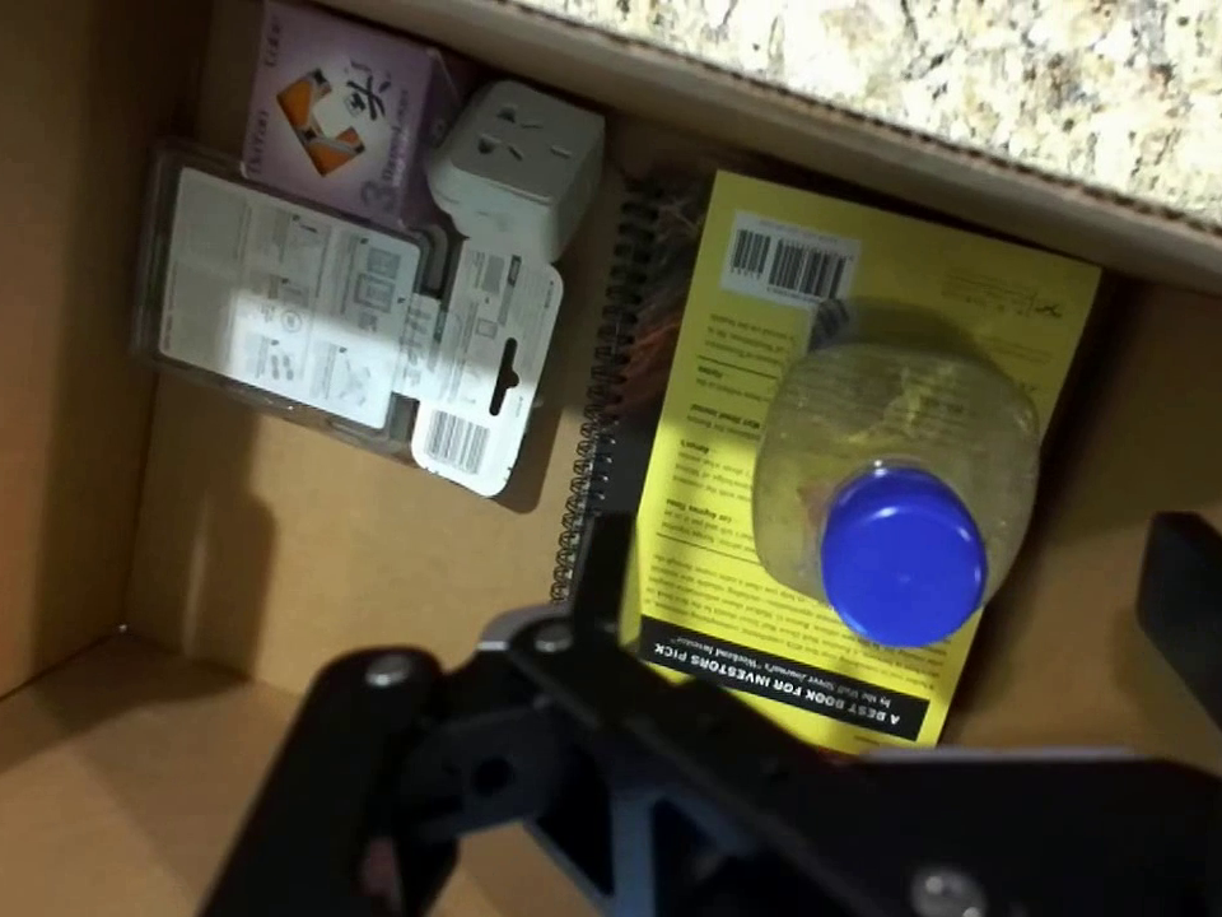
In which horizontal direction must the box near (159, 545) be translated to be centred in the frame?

right

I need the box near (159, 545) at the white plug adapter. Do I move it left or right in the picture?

right

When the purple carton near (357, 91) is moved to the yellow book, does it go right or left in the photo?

right

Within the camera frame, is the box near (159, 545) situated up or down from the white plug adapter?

down

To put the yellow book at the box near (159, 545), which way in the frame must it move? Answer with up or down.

down

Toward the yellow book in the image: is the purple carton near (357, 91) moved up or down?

down

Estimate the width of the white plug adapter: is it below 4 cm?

no

